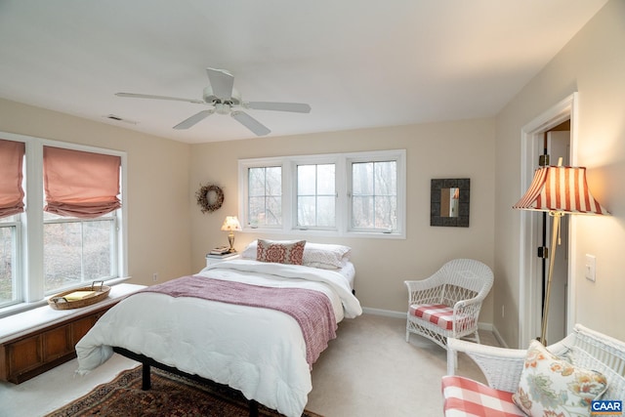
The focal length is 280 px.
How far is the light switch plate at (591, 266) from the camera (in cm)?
149.3
